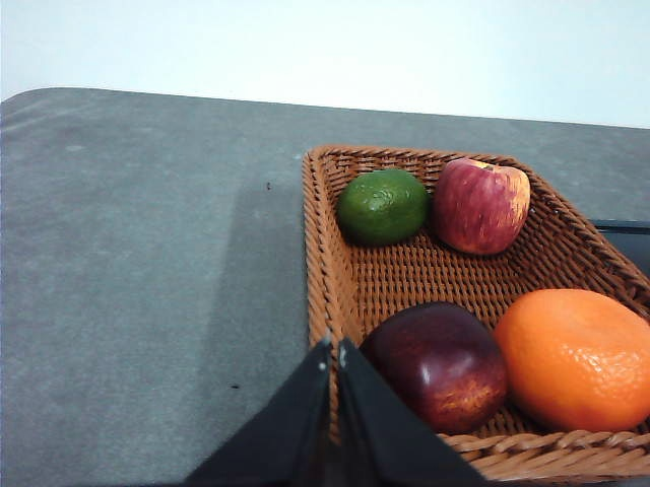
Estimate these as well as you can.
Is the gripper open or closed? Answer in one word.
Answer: Closed
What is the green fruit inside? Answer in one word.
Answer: Basket
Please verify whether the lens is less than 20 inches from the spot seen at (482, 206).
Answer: Yes.
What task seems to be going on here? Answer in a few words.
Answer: Handling fruit in a basket
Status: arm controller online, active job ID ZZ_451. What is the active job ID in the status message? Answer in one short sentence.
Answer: The active job ID is ZZ_451.
